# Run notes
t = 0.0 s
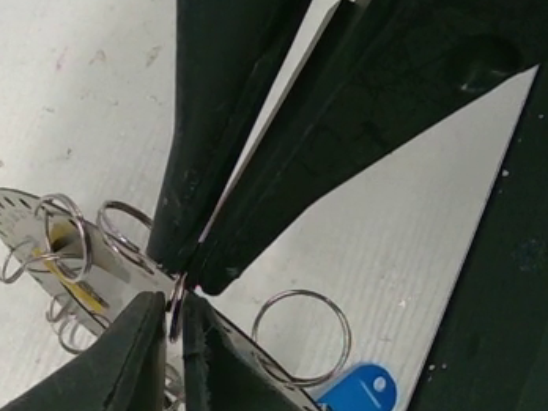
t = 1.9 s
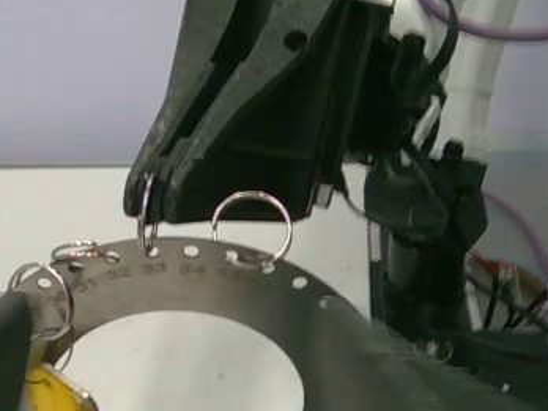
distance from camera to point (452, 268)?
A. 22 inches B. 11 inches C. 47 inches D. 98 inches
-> A
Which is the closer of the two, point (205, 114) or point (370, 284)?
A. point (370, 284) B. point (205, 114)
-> B
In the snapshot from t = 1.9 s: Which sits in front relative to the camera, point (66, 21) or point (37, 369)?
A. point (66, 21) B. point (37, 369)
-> B
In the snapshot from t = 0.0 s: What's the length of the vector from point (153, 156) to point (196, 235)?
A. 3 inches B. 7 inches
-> B
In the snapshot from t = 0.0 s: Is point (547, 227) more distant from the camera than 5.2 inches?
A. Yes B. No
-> A
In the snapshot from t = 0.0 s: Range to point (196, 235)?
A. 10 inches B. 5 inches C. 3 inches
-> B
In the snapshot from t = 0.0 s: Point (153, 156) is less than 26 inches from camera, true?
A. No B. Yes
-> B
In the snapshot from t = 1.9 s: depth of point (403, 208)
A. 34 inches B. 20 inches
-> B
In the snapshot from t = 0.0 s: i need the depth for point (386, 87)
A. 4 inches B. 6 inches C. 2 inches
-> A
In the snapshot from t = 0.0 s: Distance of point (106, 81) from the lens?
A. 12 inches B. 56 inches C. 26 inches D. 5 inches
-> A
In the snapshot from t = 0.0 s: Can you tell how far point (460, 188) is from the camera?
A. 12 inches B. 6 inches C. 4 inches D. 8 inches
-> A
